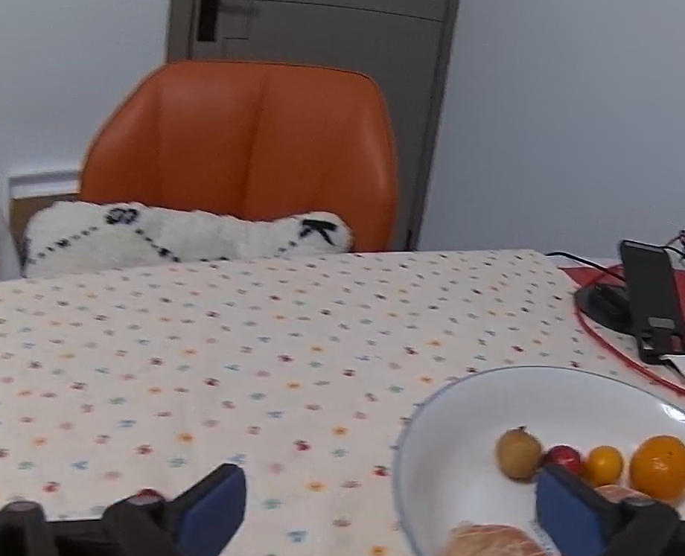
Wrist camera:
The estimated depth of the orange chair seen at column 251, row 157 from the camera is 0.814 metres.
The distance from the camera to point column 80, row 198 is 0.760 metres.
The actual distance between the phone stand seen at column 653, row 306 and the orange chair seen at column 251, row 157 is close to 0.595 metres.
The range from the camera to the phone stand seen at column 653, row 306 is 0.430 metres.
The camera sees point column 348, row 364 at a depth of 0.367 metres.
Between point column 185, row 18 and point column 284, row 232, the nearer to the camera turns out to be point column 284, row 232.
